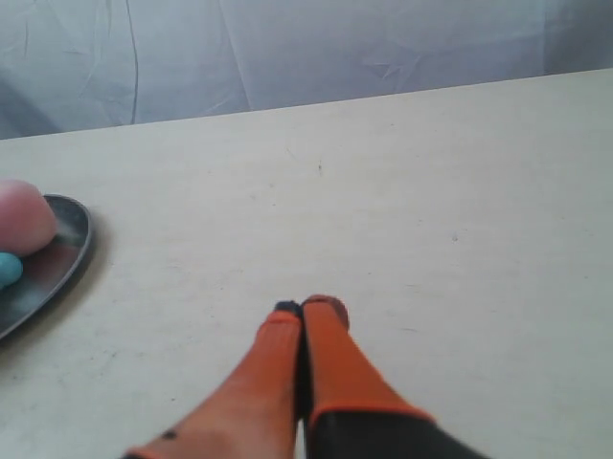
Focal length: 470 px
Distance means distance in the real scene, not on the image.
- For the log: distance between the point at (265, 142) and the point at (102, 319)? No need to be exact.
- 0.30 m
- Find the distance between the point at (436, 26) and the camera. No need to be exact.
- 0.70 m
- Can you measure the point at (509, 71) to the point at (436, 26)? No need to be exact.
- 0.14 m
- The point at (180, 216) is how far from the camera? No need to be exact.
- 0.49 m
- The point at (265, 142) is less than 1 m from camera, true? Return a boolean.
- true
